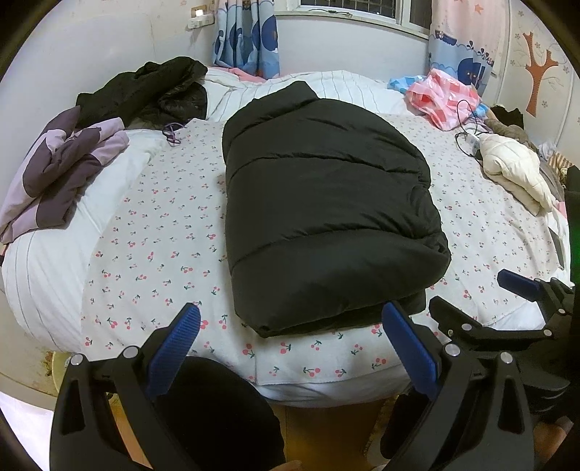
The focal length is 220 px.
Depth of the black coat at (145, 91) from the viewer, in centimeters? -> 48.7cm.
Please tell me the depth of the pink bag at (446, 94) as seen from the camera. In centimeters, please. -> 69.4cm.
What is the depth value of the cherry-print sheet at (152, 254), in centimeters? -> 30.5cm.
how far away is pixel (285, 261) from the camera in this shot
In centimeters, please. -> 16.3cm.
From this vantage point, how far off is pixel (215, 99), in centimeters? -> 73.4cm.
